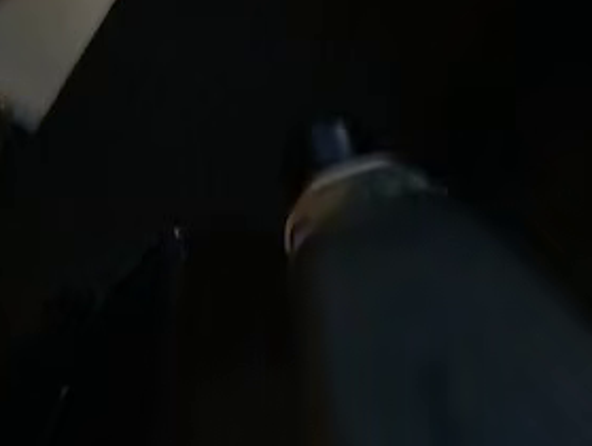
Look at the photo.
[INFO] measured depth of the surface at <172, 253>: 106 mm
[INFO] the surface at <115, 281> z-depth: 95 mm
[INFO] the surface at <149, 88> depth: 616 mm
